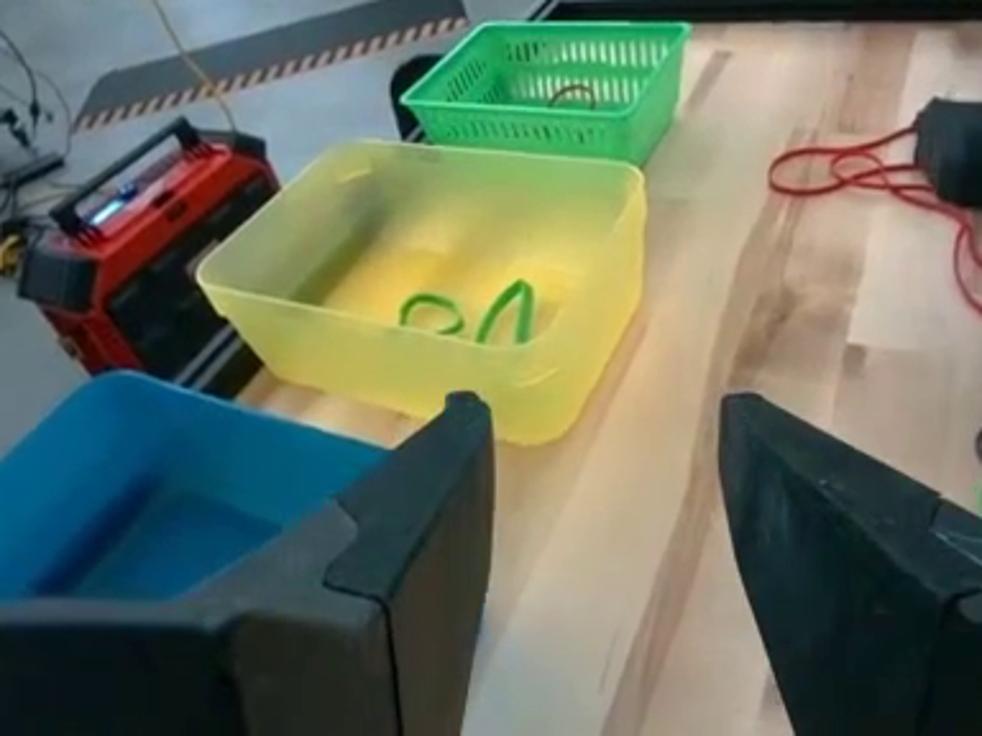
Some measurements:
to point at the blue basket at <159, 479> how must the gripper move in left right and up down
Options: 6.8 inches to the left / 5.8 inches up | 6.8 inches to the right / 5.8 inches down | 6.8 inches to the right / 5.8 inches up | 6.8 inches to the left / 5.8 inches down
6.8 inches to the left / 5.8 inches down

How far forward must the end effector still travel before its fingertips draw level with the yellow basket at <405, 221>?
Options: 14.1 inches | 33.7 inches | 21.8 inches | 52.0 inches
14.1 inches

How far away along the pointing direction is the blue basket at <159, 479> from the gripper fingertips?
Options: 8.3 inches | 16.7 inches
8.3 inches

Please report the left/right offset of the yellow basket at <405, 221> from the gripper.
Options: 3.3 inches to the right | 3.3 inches to the left
3.3 inches to the left

